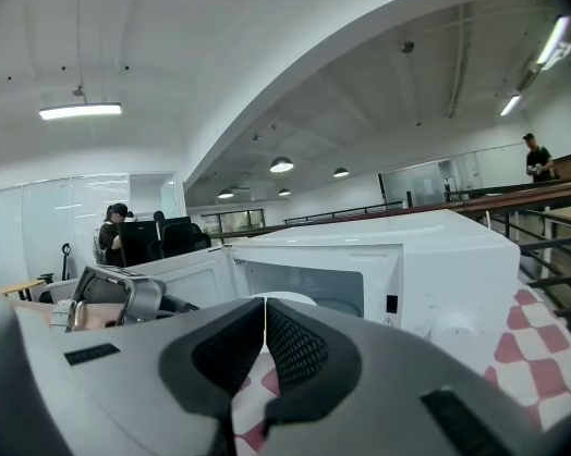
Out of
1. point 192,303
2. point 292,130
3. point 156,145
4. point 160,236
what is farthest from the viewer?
point 292,130

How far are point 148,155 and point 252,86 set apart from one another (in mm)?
2637

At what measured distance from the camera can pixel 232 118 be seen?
4.817ft

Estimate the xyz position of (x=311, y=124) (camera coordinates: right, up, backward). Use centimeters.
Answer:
(71.8, 271.3, -388.4)

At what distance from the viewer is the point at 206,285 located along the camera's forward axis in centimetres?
31.5

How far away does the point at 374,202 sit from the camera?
214.94 inches

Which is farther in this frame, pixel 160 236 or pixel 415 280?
pixel 160 236

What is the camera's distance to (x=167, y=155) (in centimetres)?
265.1

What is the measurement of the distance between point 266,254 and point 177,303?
0.507 ft

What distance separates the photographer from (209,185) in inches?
212.39

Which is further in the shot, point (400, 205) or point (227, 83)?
point (400, 205)

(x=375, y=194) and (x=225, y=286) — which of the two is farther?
(x=375, y=194)

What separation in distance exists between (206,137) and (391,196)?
237.22 inches

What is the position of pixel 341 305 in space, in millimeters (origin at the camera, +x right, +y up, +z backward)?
(144, -195, -390)

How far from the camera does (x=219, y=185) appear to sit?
18.494 ft

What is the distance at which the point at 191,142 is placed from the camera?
8.269 ft

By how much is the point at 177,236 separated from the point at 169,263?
3.458ft

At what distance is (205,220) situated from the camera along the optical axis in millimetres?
5489

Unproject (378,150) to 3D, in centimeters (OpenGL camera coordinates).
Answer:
(312.6, 251.4, -480.9)

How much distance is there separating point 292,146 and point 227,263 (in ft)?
17.079

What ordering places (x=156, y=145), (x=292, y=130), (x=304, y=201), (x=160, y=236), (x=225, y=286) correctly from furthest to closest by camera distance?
(x=304, y=201)
(x=292, y=130)
(x=156, y=145)
(x=160, y=236)
(x=225, y=286)

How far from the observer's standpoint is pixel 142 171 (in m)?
2.329

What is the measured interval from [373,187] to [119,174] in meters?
6.959
